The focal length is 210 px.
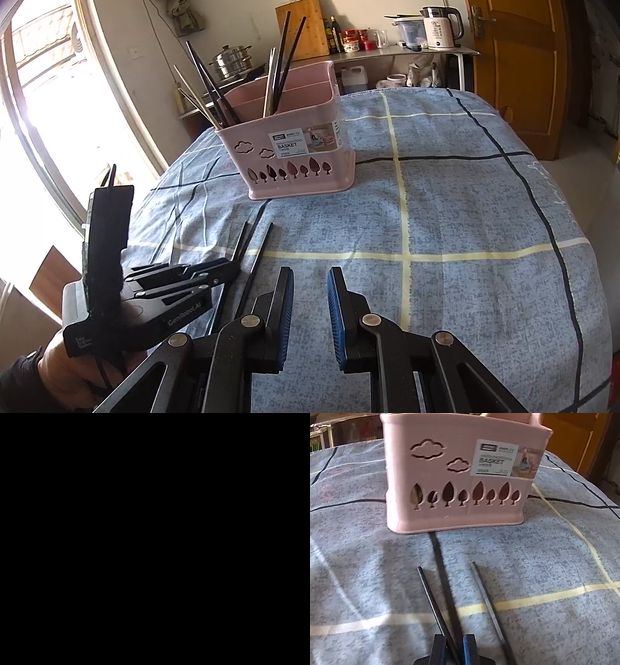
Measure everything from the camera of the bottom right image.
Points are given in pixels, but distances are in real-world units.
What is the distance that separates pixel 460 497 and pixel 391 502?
6.3cm

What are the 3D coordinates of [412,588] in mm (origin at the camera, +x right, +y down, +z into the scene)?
(-38, 35, 144)

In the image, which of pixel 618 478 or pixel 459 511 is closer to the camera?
pixel 459 511

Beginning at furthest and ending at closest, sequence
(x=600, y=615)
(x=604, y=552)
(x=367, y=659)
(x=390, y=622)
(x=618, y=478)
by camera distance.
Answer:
(x=618, y=478), (x=604, y=552), (x=600, y=615), (x=390, y=622), (x=367, y=659)

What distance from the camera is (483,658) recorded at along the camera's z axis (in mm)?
89

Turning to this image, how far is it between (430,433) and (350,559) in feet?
0.384

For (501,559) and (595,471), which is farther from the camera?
(595,471)

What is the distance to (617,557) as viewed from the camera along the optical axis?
217 millimetres

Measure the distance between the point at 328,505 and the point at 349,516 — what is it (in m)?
0.047

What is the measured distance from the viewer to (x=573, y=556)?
20.1 cm

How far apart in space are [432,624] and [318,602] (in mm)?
86

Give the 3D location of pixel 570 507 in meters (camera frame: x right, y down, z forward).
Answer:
(0.157, -0.055, 0.289)

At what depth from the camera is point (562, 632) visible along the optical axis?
13.3 cm

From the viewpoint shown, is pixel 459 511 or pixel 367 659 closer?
pixel 367 659

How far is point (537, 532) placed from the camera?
8.62 inches

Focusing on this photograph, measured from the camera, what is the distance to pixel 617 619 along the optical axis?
0.481 feet

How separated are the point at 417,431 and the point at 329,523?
13.0 cm

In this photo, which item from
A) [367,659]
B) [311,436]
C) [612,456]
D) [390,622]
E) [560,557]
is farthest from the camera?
[612,456]

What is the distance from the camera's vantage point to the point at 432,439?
0.148 m

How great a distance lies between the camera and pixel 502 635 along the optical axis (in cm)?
12.5

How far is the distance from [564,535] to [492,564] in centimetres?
10.7

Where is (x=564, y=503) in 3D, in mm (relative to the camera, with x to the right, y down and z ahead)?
(149, -60, 295)

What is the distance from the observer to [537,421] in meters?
0.189
